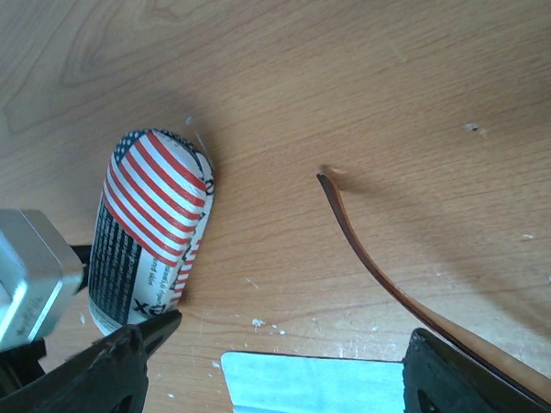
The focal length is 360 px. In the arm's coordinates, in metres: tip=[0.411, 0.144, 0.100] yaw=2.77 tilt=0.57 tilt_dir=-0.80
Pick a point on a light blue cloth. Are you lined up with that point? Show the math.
Light blue cloth: pixel (289, 397)
Where the gripper would land: (370, 245)
Error right in the image ≈ -0.044 m
Error up in the image ≈ -0.106 m
Image right, in the arm's axes = (cos(yaw), sin(yaw)) = (cos(2.77), sin(2.77)) = (-0.932, 0.363)
Image up, in the arm's axes = (-sin(yaw), cos(yaw)) = (-0.363, -0.932)
Move = error right * image right + error up * image up = -0.044 * (-0.932, 0.363) + (-0.106) * (-0.363, -0.932) = (0.079, 0.083) m
Target = tip + move = (0.411, 0.144) + (0.079, 0.083) = (0.490, 0.227) m
Distance to move = sqrt(0.079^2 + 0.083^2) = 0.115 m
Lined up (within 0.02 m)? 0.115 >= 0.02, so no
